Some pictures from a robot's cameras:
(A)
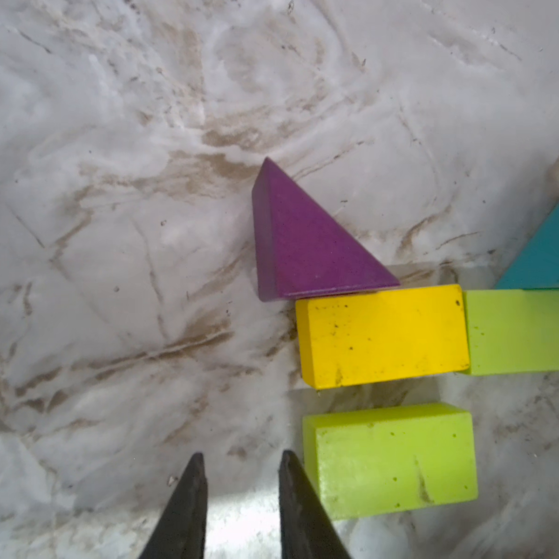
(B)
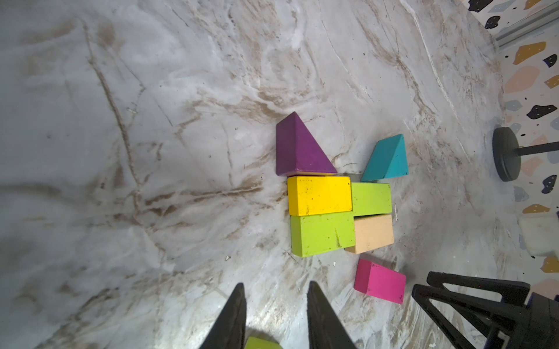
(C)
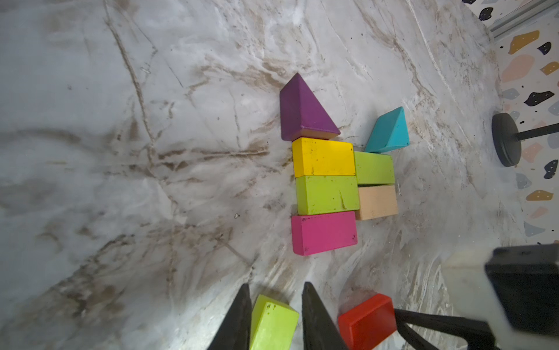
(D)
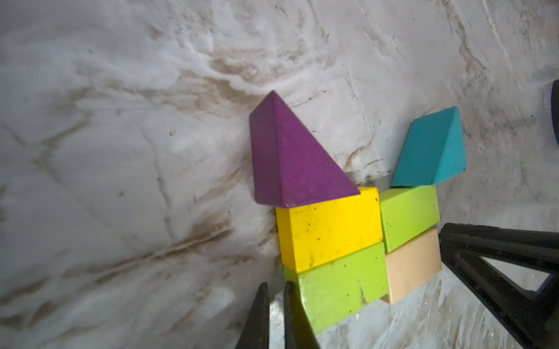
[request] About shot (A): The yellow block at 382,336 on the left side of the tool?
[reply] no
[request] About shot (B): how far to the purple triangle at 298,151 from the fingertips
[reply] approx. 8.4 cm
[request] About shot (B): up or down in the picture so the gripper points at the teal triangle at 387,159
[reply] up
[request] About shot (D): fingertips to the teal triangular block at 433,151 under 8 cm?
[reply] no
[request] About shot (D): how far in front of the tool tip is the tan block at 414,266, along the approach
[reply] approx. 2.9 cm
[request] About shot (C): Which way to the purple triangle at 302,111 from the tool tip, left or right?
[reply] right
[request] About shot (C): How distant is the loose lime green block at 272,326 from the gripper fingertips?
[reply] approx. 5.4 cm
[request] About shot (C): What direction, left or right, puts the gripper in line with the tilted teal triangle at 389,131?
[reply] right
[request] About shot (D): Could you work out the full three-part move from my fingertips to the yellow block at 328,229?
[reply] 2.6 cm right, 2.4 cm up, 1.4 cm forward
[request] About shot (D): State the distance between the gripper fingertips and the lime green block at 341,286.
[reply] approx. 3.3 cm
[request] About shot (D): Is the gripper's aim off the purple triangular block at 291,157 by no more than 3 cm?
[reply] no
